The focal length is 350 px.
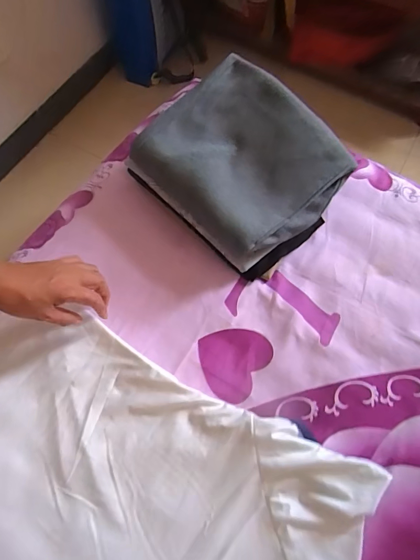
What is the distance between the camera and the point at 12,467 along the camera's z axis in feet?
1.559

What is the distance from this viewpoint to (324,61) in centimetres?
127.4

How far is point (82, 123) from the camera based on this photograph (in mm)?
1382

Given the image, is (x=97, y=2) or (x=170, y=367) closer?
(x=170, y=367)

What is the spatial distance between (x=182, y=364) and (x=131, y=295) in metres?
0.143

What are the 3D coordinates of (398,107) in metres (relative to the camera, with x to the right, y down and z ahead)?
(0.679, -0.621, 1.264)

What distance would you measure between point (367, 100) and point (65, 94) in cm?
112.8

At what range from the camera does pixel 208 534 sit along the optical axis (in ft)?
1.483

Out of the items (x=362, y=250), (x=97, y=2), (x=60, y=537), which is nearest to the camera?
(x=60, y=537)

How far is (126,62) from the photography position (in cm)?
128.2

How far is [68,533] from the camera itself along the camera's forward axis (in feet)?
1.486

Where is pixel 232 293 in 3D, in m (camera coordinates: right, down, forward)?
(0.036, 0.021, 0.556)

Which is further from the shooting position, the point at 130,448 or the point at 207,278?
the point at 207,278

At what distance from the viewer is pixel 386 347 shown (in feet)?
1.756

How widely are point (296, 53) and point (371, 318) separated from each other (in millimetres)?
1161

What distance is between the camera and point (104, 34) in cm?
121.0

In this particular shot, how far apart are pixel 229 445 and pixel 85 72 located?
1.370m

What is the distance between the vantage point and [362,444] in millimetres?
485

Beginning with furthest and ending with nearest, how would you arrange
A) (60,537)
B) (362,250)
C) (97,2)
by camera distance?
(97,2) → (362,250) → (60,537)

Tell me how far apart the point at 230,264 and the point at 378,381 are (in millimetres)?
281

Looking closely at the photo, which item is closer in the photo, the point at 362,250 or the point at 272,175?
the point at 272,175

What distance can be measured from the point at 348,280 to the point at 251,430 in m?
0.280

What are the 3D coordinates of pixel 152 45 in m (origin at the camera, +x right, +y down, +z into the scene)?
(-0.200, -0.818, 1.226)
